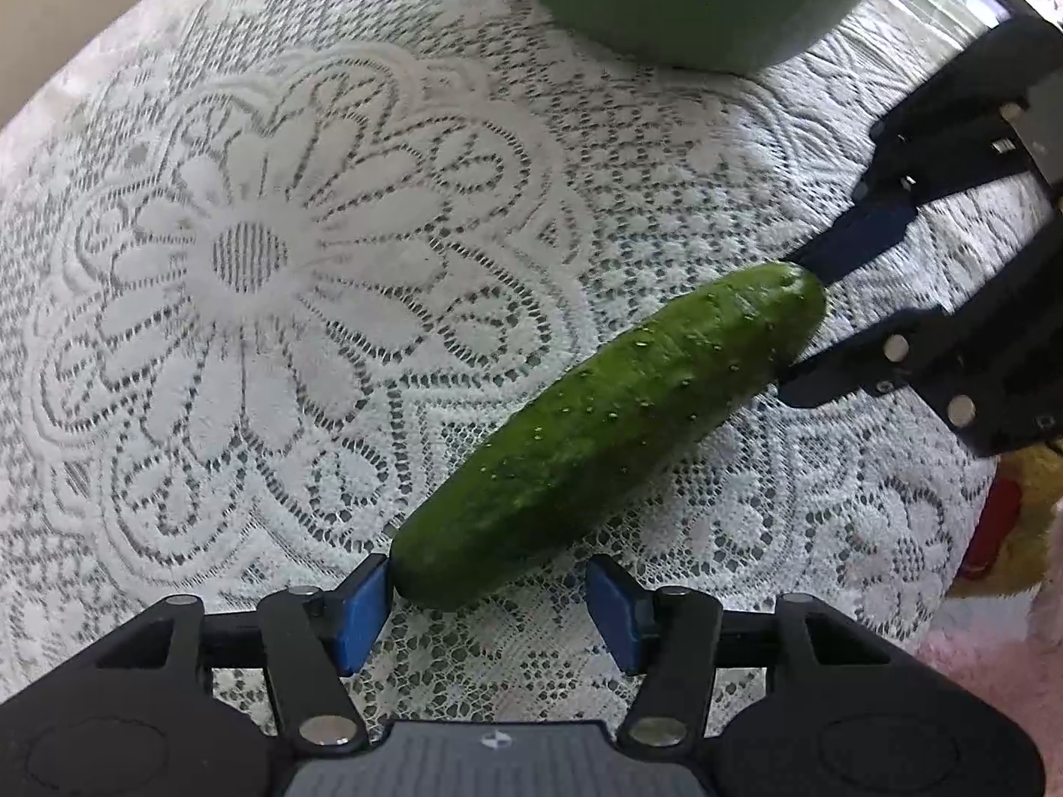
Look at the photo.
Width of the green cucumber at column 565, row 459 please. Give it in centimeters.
Maybe 3.3 centimeters.
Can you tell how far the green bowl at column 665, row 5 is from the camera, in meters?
Close to 0.159 meters.
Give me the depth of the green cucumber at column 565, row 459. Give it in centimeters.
The green cucumber at column 565, row 459 sits about 13.4 centimeters away.
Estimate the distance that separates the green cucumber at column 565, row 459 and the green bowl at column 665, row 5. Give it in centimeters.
That's roughly 17.7 centimeters.
